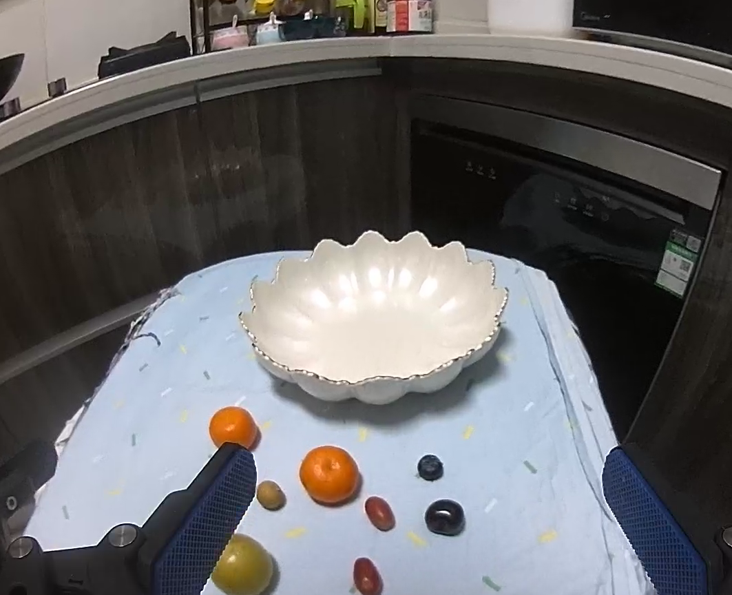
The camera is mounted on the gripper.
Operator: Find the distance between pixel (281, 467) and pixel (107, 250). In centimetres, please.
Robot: 53.0 centimetres
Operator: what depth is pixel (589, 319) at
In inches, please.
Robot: 23.0 inches
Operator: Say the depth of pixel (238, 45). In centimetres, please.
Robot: 81.3 centimetres
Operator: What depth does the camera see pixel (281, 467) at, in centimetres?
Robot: 35.0 centimetres
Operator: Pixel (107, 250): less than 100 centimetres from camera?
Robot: yes
